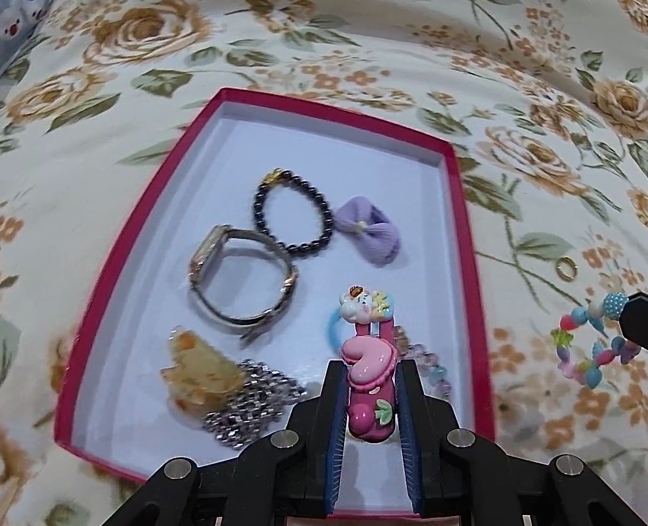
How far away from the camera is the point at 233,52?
388mm

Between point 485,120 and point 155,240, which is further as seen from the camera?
point 485,120

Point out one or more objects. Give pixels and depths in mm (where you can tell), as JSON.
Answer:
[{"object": "red-rimmed box", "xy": [458, 210], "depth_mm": 247}, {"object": "dark bead bracelet", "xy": [293, 210]}, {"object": "silver chain", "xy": [251, 403]}, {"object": "blue hair tie", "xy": [332, 328]}, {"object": "metal watch", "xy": [243, 272], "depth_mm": 209}, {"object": "gold ring", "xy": [568, 268]}]

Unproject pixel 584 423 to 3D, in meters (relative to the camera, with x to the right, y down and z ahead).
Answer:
(0.173, 0.108, 0.173)

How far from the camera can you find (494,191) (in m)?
0.31

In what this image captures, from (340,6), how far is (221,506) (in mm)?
555

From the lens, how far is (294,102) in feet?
0.93

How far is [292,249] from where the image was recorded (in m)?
0.22

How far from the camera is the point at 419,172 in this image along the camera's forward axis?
0.30m

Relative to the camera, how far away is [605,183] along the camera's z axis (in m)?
0.38

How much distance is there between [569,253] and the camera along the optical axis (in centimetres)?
27.9

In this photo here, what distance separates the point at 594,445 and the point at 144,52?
618mm

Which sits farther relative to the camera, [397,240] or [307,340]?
[397,240]

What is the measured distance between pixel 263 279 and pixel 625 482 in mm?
281

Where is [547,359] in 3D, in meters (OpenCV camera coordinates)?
(0.152, 0.066, 0.202)

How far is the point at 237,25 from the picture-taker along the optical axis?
399 millimetres

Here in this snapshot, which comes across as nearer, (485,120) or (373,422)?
(373,422)

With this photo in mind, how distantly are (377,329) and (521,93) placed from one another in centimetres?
52.4
